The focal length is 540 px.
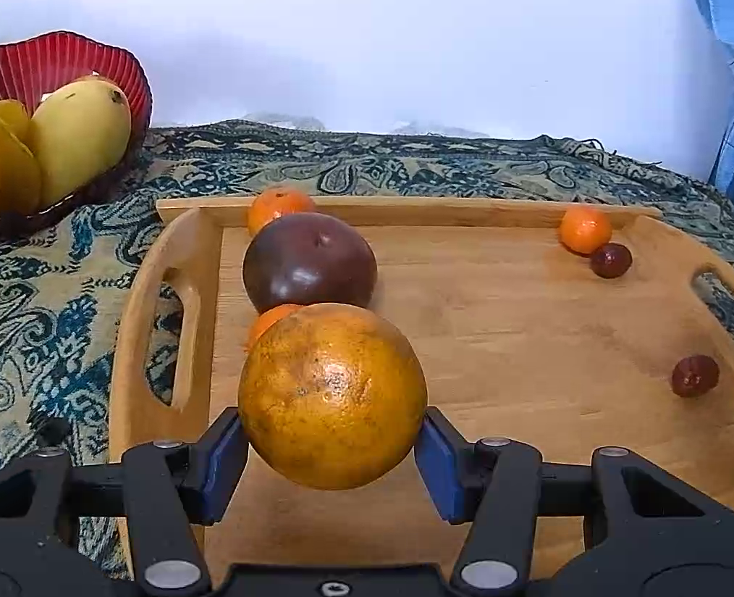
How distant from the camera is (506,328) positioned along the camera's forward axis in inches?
11.23

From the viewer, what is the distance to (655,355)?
0.917 ft

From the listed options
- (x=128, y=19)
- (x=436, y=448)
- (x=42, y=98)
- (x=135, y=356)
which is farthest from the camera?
(x=128, y=19)

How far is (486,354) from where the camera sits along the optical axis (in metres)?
0.269

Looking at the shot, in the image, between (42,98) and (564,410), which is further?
(42,98)

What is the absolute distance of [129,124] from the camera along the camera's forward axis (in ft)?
1.173

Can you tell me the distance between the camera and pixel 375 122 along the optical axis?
2.035ft

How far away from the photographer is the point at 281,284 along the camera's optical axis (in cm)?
24.3

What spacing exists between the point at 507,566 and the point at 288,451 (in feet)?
0.240

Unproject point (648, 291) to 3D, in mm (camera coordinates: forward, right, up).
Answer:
(328, 189, 4)

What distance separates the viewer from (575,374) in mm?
263

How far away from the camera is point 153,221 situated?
1.088 ft

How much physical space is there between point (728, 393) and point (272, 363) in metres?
0.269

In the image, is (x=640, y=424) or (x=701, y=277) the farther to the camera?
(x=701, y=277)

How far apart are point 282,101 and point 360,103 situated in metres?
0.090

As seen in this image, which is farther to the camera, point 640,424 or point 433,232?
point 433,232

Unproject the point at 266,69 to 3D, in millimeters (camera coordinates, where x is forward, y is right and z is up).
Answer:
(565, -111, 259)

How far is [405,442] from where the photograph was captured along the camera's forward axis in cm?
13.0

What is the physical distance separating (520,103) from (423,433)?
0.598 meters

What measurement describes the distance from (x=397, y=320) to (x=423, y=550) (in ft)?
0.418

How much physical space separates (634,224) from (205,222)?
315mm

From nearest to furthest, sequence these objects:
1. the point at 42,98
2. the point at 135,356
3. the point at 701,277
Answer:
the point at 135,356, the point at 701,277, the point at 42,98

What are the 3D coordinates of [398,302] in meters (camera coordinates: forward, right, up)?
(0.293, 0.017, -0.002)
